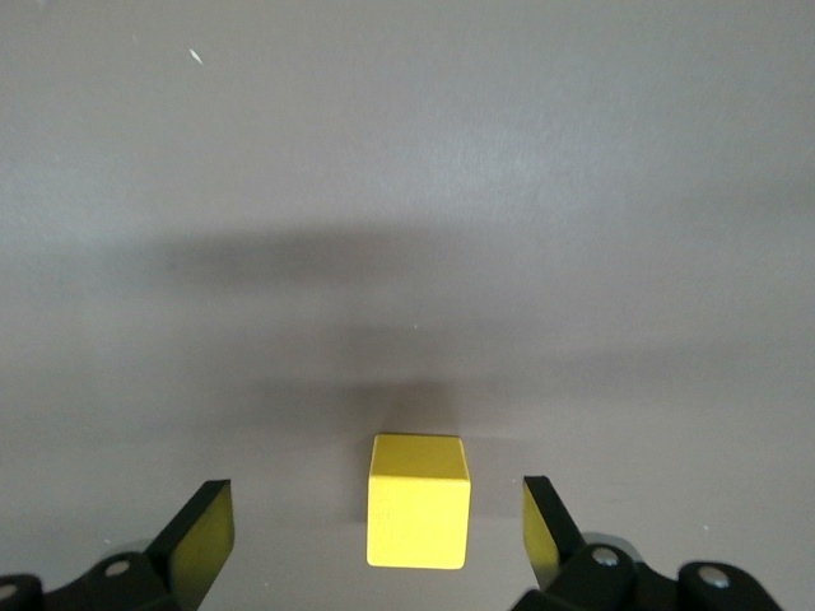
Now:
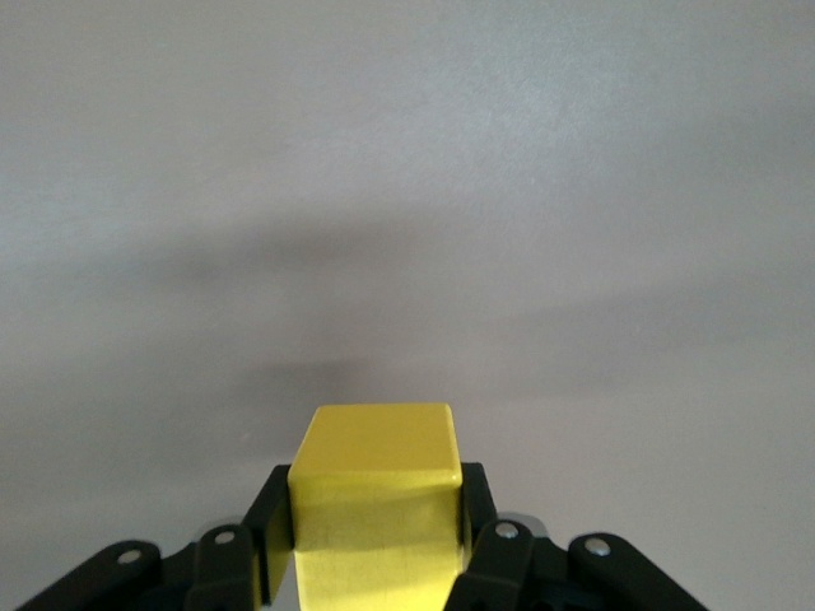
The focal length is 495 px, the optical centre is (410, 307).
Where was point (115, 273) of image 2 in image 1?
out of view
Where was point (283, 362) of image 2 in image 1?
[149, 470]
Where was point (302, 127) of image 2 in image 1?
[187, 248]
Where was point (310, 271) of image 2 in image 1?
[183, 386]
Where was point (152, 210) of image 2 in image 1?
[31, 308]
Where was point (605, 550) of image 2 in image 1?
on the gripper
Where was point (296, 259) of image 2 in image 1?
[170, 372]
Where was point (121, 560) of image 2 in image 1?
on the gripper
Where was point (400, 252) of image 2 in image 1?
[275, 379]
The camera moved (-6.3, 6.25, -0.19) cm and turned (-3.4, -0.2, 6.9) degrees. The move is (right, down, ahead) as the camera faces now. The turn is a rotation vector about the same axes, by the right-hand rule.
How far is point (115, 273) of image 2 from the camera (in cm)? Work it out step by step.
Match in image 1: out of view, so can't triangulate
Estimated depth ≈ 27.6 cm
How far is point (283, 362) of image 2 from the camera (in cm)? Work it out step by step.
Match in image 1: (149, 470)
Lens distortion: small
With the camera's turn undone = (149, 470) rotated by (3.4, 0.2, -6.9) degrees = (175, 467)
Disparity in x = 175 - 283 = -108 px
Pixels from centre = 175 - 410 = -235 px
Depth = (focal length * move right - pixels from centre * move ahead) / disparity = (495 * (-6.3) - (-235) * (-0.19)) / (-108) = (-3118.5 - 44.65) / (-108) = -3163.15 / (-108) = 29.3 cm
